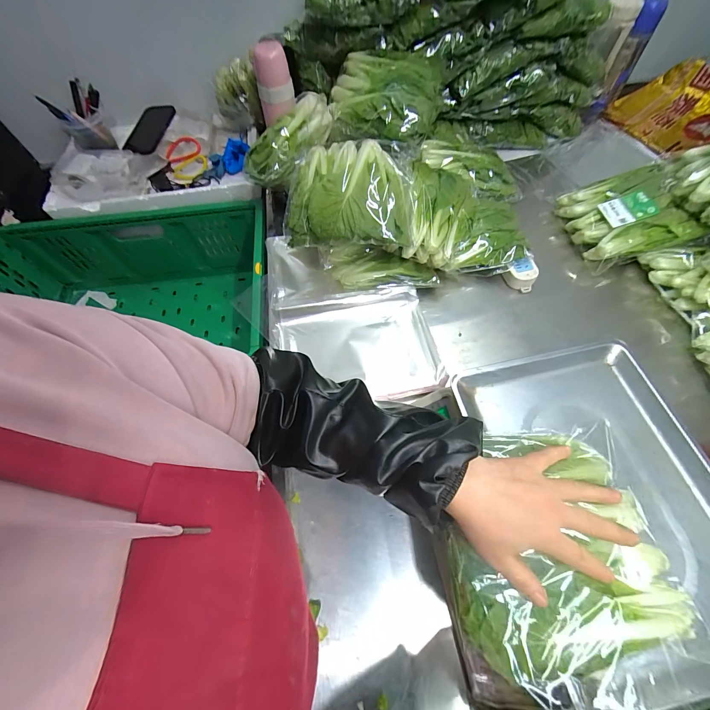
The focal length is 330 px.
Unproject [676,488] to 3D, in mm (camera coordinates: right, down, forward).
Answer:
(354, 147, 365)

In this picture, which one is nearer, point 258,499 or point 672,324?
point 258,499

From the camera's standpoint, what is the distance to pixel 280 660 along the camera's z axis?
0.739 ft

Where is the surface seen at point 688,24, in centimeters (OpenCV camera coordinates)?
(77.6, -76.9, 77.1)

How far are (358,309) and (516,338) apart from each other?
0.276 metres

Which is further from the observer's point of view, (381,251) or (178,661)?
(381,251)

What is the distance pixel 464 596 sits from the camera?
0.303 meters

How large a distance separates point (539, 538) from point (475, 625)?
10.2 cm

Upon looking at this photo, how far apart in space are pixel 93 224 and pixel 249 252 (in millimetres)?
318

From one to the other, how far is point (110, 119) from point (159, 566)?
101.7 cm

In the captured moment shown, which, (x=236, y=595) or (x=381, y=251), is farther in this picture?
(x=381, y=251)

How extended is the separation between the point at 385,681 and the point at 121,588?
14.02 inches

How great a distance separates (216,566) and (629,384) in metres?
0.492

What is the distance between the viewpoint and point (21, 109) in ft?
2.624

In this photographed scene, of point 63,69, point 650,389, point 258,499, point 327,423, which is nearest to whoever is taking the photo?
point 258,499

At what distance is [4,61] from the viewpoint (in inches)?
29.27

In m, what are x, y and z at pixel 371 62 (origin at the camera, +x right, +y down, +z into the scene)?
(0.029, -0.532, 0.602)

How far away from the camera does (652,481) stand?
0.370 meters

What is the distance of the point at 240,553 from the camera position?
224 millimetres

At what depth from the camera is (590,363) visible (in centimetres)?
42.9

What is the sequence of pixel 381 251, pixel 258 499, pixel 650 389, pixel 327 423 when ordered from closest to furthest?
pixel 258 499 < pixel 327 423 < pixel 650 389 < pixel 381 251

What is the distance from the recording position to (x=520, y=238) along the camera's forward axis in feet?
1.957

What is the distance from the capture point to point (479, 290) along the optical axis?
64.5 cm
